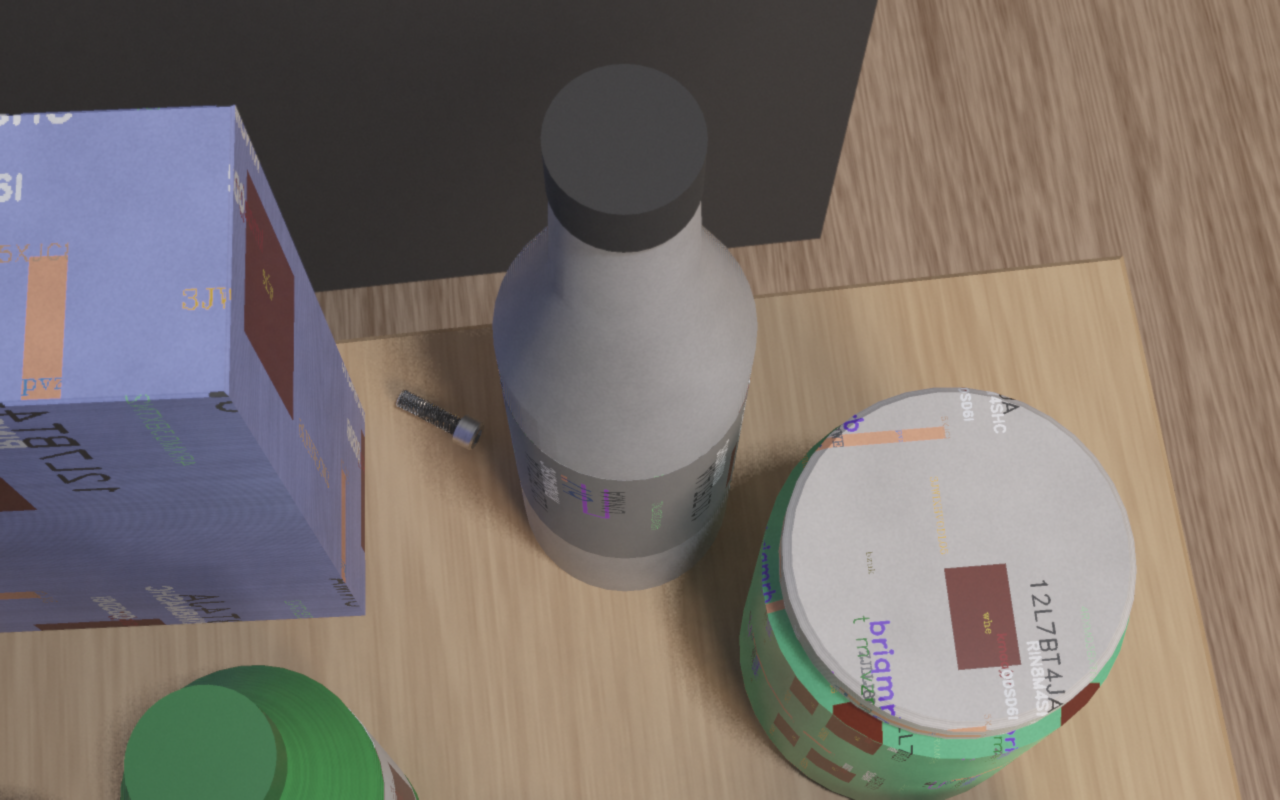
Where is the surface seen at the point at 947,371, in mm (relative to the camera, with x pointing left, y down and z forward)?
(-93, -9, 568)

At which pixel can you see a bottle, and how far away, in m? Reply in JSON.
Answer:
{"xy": [625, 338], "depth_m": 0.385}

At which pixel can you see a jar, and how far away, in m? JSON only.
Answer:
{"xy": [934, 594], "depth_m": 0.424}

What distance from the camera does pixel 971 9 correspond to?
1334 mm

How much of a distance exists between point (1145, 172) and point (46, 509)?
3.317 feet

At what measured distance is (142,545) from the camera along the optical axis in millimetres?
457

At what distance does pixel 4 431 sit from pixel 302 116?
680mm

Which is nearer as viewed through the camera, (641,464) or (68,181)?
(68,181)

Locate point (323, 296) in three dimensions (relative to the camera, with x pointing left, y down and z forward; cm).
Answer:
(21.2, -6.9, 126.0)

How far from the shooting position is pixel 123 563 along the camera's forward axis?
1.549ft

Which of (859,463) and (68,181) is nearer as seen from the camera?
(68,181)

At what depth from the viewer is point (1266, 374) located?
124.7cm

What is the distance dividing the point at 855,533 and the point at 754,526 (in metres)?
0.125

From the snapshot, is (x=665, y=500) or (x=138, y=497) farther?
(x=665, y=500)

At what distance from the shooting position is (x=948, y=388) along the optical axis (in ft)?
1.449

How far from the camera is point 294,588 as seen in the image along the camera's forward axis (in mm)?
507

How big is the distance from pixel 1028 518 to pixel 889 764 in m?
0.071

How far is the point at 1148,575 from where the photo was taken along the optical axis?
549 millimetres

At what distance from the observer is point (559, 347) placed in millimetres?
395
